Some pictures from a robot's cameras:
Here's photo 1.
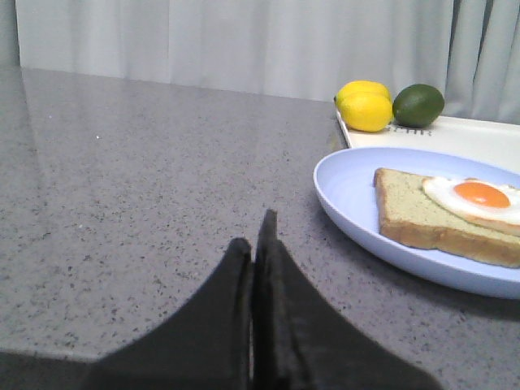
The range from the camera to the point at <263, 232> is 0.124 meters.
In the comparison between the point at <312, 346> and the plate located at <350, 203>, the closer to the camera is the point at <312, 346>.
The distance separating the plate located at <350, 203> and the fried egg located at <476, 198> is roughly 0.097 meters.
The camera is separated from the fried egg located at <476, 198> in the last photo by 0.311 meters.
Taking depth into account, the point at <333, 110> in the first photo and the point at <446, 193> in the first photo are 0.401 meters apart.
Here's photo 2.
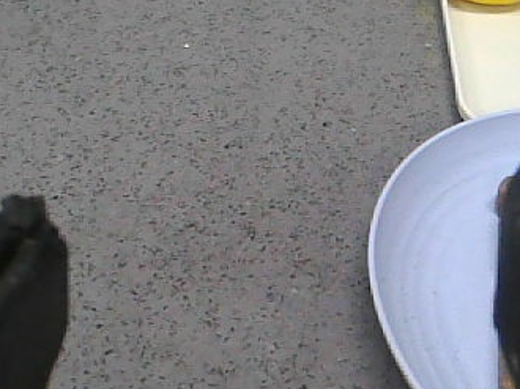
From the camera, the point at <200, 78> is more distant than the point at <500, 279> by 0.338 meters.
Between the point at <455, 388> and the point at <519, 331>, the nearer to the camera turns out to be the point at <519, 331>.
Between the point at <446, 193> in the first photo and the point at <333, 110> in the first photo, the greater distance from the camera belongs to the point at <333, 110> in the first photo.
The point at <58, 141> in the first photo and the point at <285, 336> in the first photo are 0.435 meters apart.
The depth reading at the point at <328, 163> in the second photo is 0.403 meters.
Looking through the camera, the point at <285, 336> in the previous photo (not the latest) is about 0.071 meters away.
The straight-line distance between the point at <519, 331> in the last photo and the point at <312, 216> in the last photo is 0.268 meters.
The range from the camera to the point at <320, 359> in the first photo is 0.061 meters.
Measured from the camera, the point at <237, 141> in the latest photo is 0.413 meters away.
